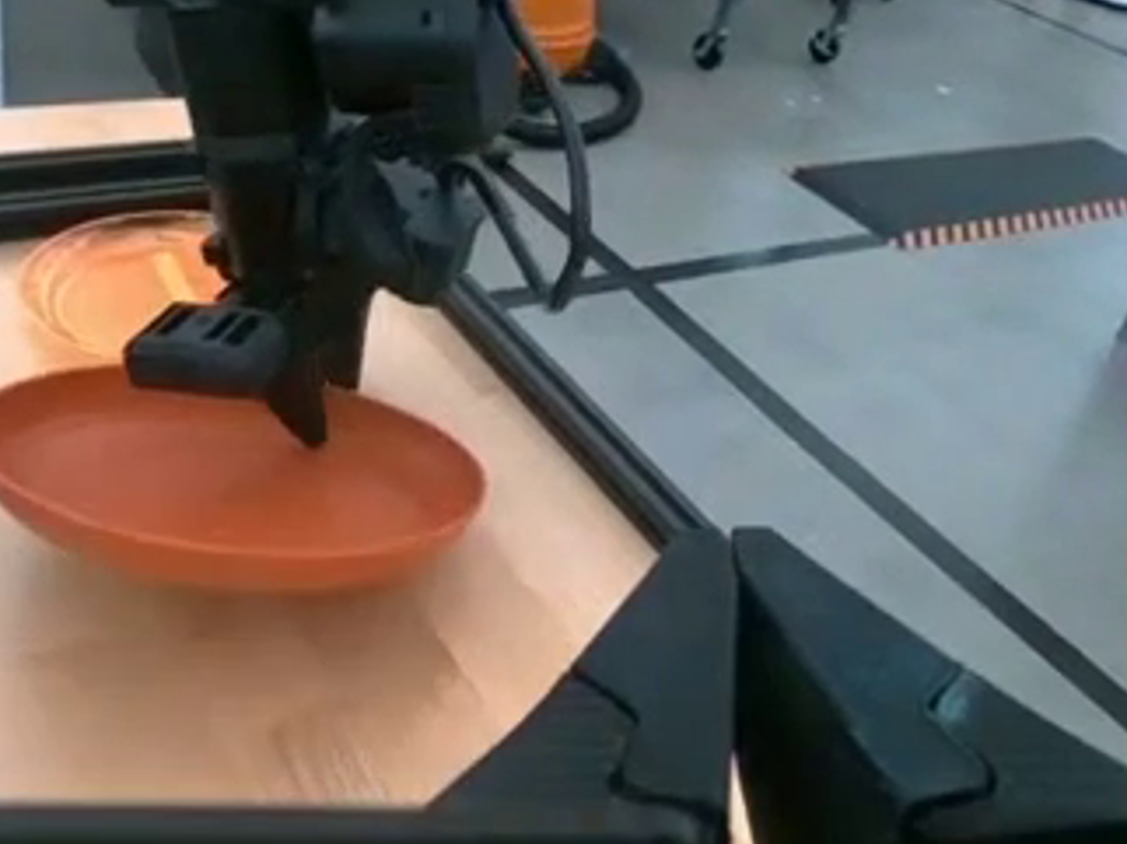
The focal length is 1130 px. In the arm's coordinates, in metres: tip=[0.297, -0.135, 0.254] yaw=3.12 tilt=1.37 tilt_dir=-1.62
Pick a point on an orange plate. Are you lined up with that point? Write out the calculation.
Orange plate: pixel (166, 481)
Spot straight below the gripper: below the picture
Offset right in the picture: about -0.156 m
Offset up in the picture: about 0.280 m
Picture right, in the arm's axes = (cos(yaw), sin(yaw)) = (cos(3.12), sin(3.12)) = (-1.000, 0.022)
Picture up, in the arm's axes = (-sin(yaw), cos(yaw)) = (-0.022, -1.000)
Move = offset right * picture right + offset up * picture up = -0.156 * (-1.000, 0.022) + 0.280 * (-0.022, -1.000) = (0.150, -0.283) m
Goal = tip + move = (0.297, -0.135) + (0.150, -0.283) = (0.447, -0.418) m
Distance to move = sqrt(0.150^2 + (-0.283)^2) = 0.320 m
Lined up (within 0.02 m)? 0.320 >= 0.02, so no
